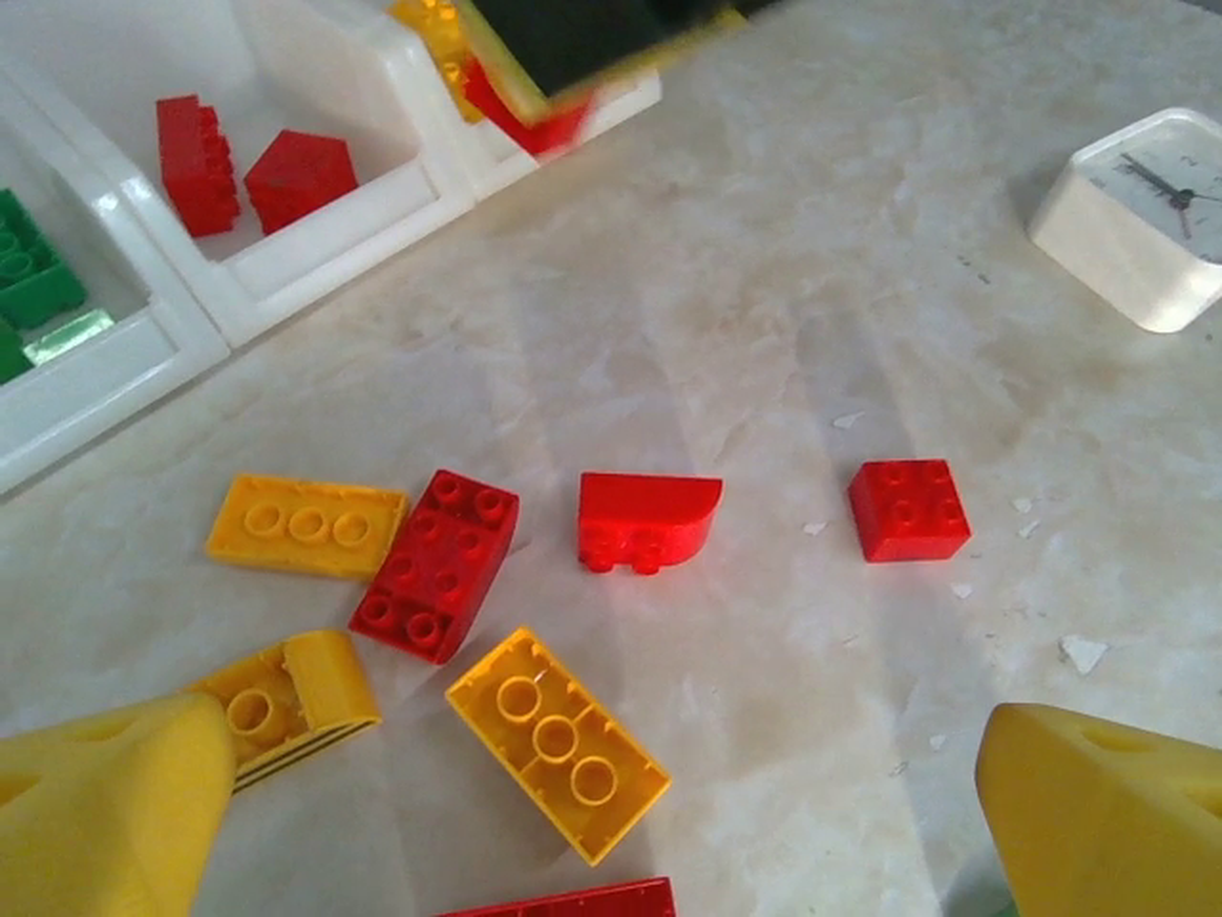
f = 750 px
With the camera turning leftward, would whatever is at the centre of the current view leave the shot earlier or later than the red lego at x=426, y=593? earlier
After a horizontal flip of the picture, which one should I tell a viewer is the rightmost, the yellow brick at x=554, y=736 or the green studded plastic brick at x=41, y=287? the green studded plastic brick
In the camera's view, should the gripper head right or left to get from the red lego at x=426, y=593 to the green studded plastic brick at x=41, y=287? left
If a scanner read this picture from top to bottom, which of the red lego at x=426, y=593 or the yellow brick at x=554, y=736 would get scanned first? the red lego
